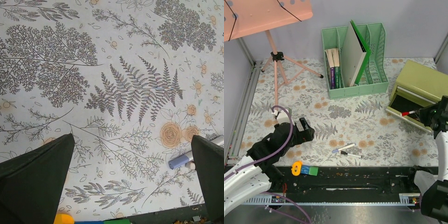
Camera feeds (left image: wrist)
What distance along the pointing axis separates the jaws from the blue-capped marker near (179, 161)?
Roughly 5.9 centimetres
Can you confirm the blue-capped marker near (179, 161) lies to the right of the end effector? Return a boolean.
True
